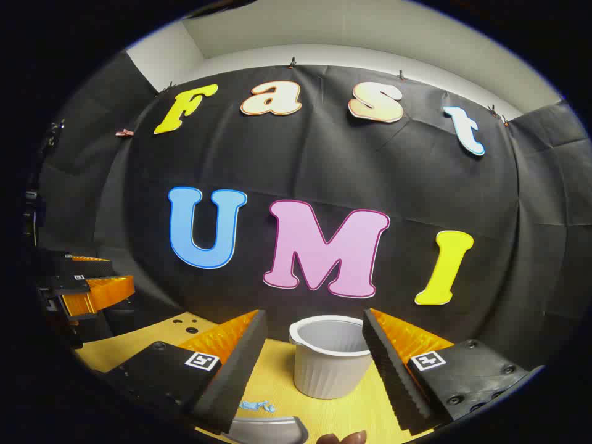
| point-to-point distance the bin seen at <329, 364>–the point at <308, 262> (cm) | 33.9 |
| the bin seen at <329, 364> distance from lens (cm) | 28.1 |
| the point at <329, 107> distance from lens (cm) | 53.6 |
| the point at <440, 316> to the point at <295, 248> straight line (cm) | 60.0 |
